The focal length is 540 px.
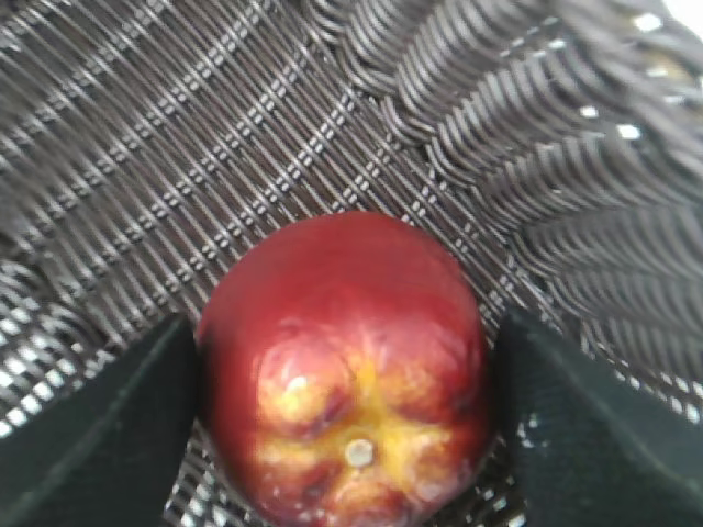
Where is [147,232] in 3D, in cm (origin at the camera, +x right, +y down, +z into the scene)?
(-6.9, -0.4, 18.2)

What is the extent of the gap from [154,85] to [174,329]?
4.05 inches

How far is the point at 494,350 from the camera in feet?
0.40

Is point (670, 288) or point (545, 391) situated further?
point (670, 288)

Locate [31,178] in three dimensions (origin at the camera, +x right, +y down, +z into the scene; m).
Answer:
(-0.105, -0.021, 0.178)

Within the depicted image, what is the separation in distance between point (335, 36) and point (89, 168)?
0.09 m

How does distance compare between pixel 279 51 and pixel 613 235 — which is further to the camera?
pixel 279 51

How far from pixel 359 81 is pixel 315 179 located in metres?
0.04

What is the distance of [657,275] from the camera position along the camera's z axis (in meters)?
0.14

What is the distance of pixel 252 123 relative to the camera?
0.591 ft

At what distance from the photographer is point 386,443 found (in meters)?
0.10

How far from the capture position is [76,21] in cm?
17.3

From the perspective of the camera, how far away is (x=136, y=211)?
18.1 cm

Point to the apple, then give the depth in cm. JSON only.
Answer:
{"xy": [345, 378], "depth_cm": 9.4}

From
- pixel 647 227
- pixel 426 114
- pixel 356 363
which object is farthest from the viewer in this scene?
pixel 426 114

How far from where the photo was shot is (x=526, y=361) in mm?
103

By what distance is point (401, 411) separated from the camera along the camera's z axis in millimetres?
97

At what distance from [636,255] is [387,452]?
8.9 centimetres
